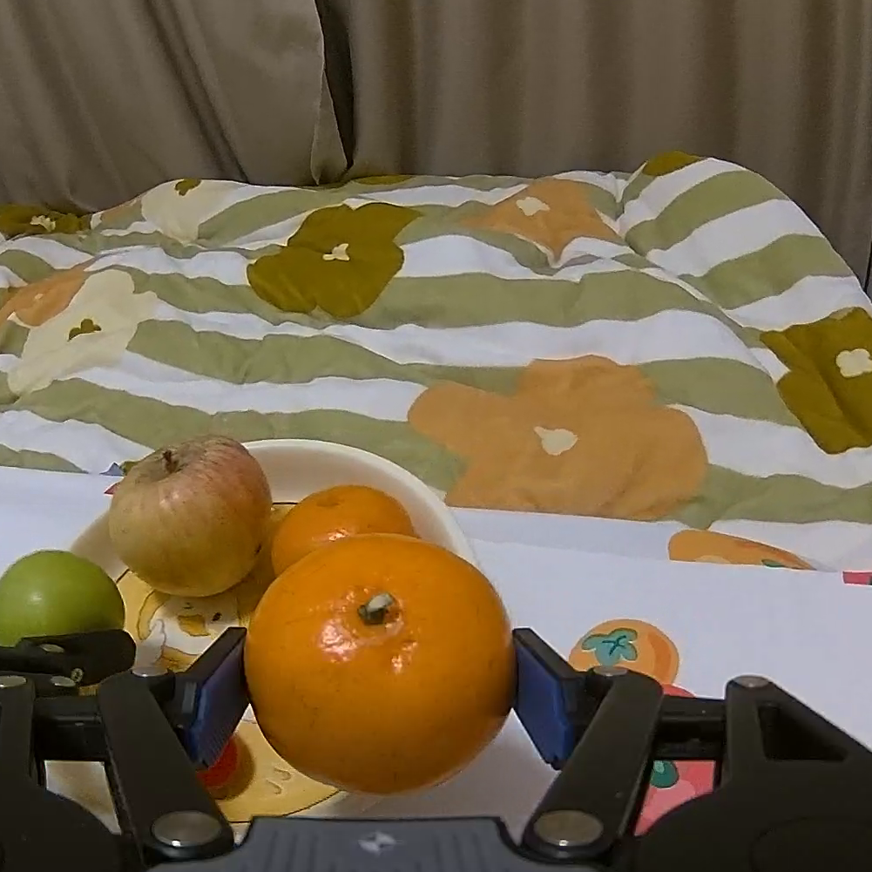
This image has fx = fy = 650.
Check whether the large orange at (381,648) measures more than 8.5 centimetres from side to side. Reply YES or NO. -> NO
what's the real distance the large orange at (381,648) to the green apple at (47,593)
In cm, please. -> My estimate is 15.4 centimetres.
